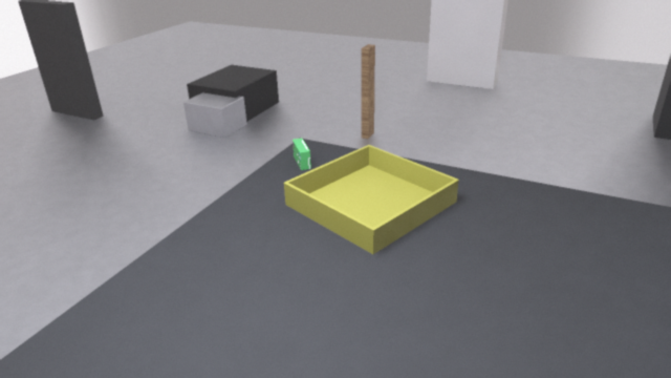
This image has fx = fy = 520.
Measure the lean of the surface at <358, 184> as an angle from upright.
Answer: ~90°.
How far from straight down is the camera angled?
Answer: ~61°.
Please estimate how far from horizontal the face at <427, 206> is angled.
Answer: ~89°.
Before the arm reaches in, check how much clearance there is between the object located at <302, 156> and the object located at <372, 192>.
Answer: ~84 mm.
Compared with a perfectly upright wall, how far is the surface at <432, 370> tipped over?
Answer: ~90°.
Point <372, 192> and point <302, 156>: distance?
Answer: ~196 mm.
